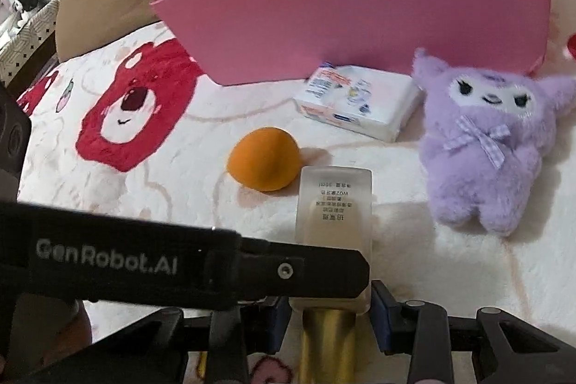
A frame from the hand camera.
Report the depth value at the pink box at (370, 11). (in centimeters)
18.4 cm
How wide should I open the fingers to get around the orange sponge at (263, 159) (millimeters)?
41 mm
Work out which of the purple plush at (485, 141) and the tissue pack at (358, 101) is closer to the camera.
the purple plush
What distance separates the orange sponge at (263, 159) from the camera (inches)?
7.7 in
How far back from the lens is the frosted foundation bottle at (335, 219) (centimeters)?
13.4 cm
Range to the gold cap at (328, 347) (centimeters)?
11.7 cm
